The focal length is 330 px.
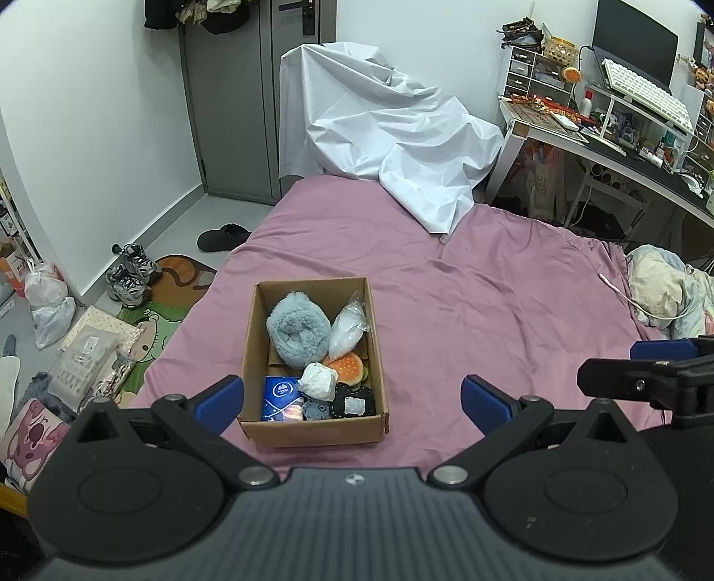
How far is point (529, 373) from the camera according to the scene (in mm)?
445

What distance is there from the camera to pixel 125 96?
3.171ft

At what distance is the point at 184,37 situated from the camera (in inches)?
42.14

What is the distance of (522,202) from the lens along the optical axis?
3.546 ft

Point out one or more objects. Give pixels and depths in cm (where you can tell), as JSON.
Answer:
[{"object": "blue tissue pack", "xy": [281, 393], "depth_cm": 41.2}, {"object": "cluttered desk", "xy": [625, 134]}, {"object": "crumpled white sheet", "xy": [393, 148], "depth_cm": 85.4}, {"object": "open cardboard box", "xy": [313, 429], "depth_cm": 33.3}, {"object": "orange burger toy", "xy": [346, 368], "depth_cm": 43.8}, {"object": "white wad", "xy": [318, 381], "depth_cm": 39.5}]

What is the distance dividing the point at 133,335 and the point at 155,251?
52.4 centimetres

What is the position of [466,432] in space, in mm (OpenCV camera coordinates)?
(145, 175, 392)

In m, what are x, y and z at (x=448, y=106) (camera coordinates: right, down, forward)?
(0.316, -0.645, 0.956)

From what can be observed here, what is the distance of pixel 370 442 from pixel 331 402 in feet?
0.233

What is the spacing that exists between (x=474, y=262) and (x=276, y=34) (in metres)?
1.206

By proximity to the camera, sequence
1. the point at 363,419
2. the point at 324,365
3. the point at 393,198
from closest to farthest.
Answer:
the point at 363,419, the point at 324,365, the point at 393,198

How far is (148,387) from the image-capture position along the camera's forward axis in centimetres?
42.2

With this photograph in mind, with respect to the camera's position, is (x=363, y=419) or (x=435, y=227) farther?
(x=435, y=227)

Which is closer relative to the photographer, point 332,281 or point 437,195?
point 332,281

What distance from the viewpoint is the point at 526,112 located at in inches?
28.07

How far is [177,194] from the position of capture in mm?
1515

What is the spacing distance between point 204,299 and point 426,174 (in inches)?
25.56

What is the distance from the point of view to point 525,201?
105.9 cm
